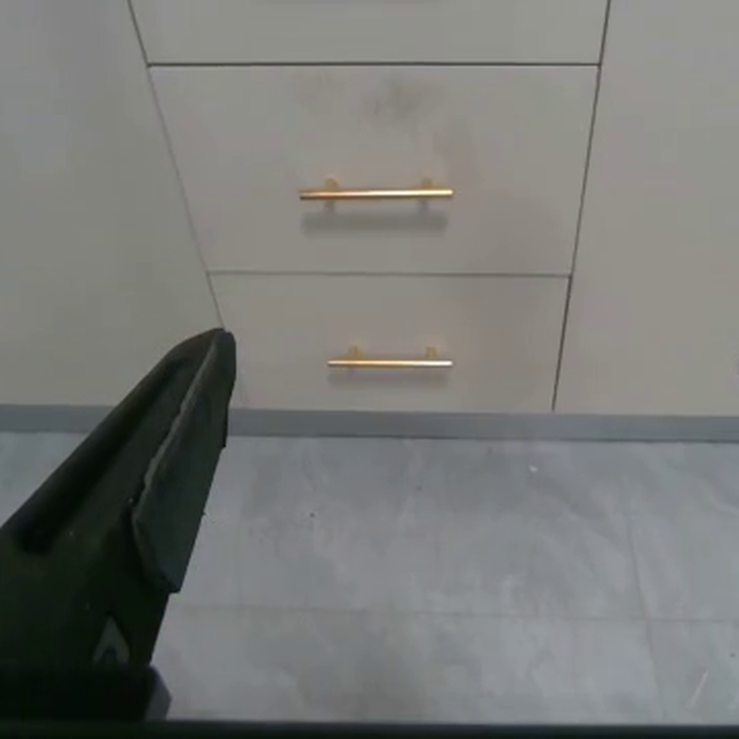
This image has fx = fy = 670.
Depth to the drawer near [477, 130], please. (in cm) Leave out the unit. Answer: 61.1
